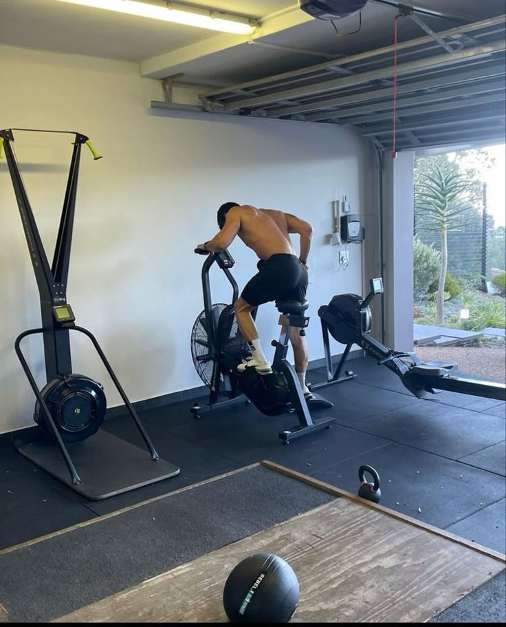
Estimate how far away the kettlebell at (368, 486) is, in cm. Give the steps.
Edges: (369, 465), (369, 501)
Actual size: about 15.0 cm
Apparent size = 501 - 465 = 36 px
Focal length: about 630 px
Depth = focal length * actual size / apparent size = 630 * 15.0 / 36 = 262.5 cm
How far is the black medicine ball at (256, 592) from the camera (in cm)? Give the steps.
Edges: (222, 591), (299, 591)
Actual size: about 21.5 cm
Apparent size = 299 - 222 = 77 px
Depth = focal length * actual size / apparent size = 630 * 21.5 / 77 = 175.9 cm
